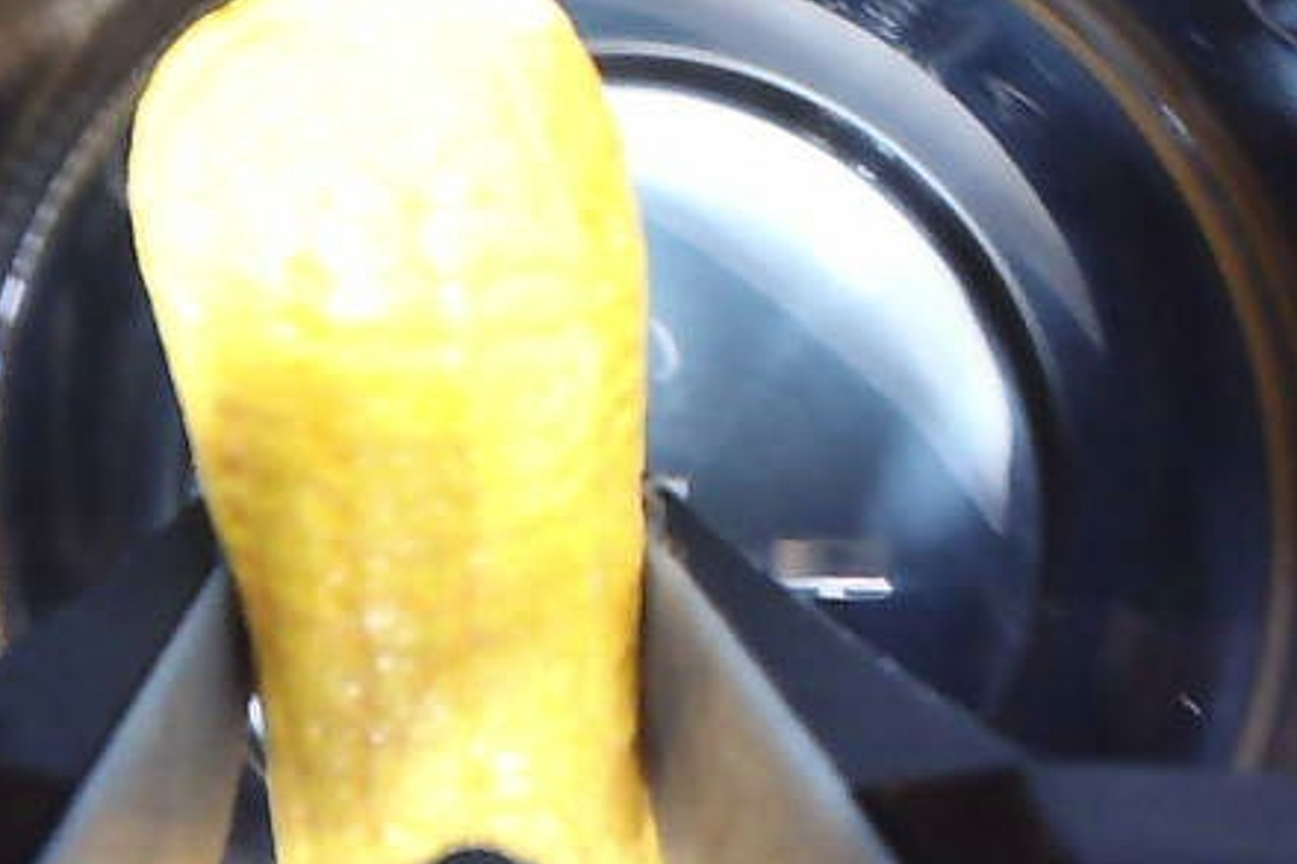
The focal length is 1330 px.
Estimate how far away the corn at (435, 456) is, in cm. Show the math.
Physical span ~ 3.6 cm
Endpoints: (208, 508), (645, 409)
Apparent span = sqrt((645 - 208)**2 + (508 - 409)**2) = 448 px
Depth = focal length * physical span / apparent span = 1330 * 3.6 / 448 = 10.7 cm
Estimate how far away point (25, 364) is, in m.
0.184
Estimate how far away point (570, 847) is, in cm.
10.4
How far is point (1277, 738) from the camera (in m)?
0.180
